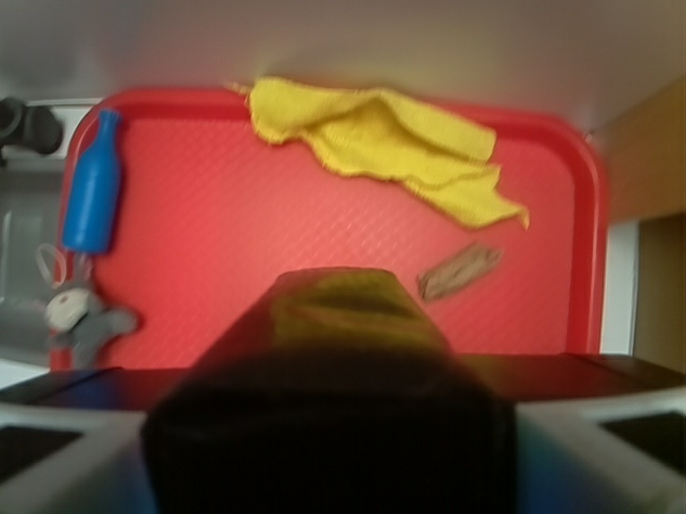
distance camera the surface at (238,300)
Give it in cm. 26 cm
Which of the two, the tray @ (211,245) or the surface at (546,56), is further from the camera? the tray @ (211,245)
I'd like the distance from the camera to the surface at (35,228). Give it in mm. 264 mm
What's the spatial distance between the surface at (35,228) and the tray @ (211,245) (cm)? 15 cm
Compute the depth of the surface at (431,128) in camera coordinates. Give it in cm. 24 cm
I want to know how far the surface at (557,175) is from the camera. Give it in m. 0.28 m
